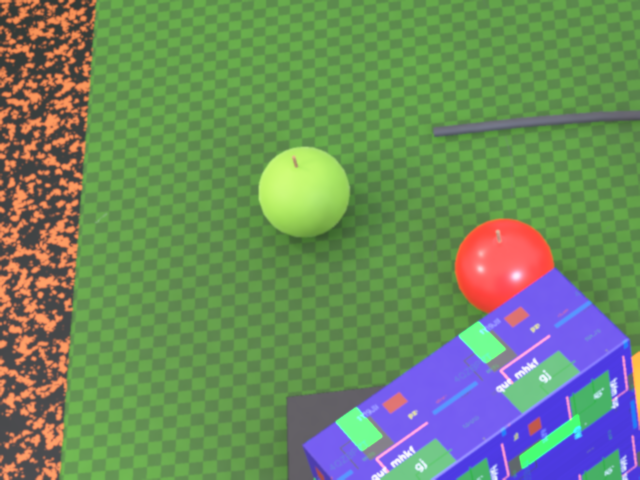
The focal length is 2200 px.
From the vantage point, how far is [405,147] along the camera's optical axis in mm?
1499

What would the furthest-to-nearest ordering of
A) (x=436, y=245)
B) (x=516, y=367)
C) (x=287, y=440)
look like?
(x=436, y=245), (x=287, y=440), (x=516, y=367)

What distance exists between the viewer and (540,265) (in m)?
1.37

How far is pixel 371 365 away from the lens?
4.588ft

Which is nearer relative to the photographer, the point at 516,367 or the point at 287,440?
the point at 516,367

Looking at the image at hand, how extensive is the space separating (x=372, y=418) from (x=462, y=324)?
302mm

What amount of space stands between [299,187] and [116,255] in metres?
0.14

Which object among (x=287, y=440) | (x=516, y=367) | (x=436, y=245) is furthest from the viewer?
(x=436, y=245)

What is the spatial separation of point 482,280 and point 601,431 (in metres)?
0.22

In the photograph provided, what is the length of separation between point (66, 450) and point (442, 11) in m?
0.42

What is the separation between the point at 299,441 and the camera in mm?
1346

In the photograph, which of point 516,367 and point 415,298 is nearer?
point 516,367

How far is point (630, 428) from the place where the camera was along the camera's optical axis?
1.18m

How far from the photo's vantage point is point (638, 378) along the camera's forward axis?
1.28 metres

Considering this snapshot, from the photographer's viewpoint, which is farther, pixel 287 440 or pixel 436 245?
pixel 436 245

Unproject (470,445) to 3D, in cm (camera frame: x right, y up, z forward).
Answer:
(7.5, -10.2, 109.3)

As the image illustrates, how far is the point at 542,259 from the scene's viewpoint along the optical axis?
1.37 meters

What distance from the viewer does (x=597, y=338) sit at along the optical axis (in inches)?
43.98

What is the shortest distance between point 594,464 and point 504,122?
369 millimetres

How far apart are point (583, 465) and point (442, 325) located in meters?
0.25

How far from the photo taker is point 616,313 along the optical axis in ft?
4.56

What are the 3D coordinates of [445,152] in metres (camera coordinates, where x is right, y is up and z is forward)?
(0.085, 0.059, 1.490)

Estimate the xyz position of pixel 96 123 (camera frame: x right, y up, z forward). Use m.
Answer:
(-0.159, 0.083, 1.561)
